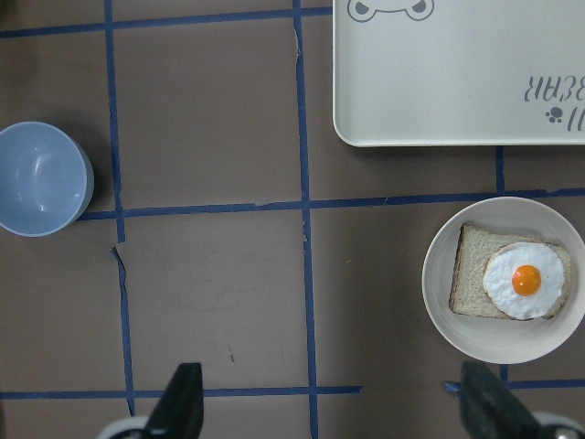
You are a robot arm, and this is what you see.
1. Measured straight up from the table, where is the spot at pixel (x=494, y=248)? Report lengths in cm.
about 1.7 cm
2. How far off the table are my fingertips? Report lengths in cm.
about 37.6 cm
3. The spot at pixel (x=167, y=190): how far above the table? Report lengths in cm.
about 0.0 cm
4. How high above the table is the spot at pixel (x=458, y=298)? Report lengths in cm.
about 2.1 cm
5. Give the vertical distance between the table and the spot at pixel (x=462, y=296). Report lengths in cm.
about 2.1 cm
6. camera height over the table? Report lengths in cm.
about 53.5 cm
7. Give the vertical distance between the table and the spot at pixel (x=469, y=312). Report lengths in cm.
about 2.1 cm
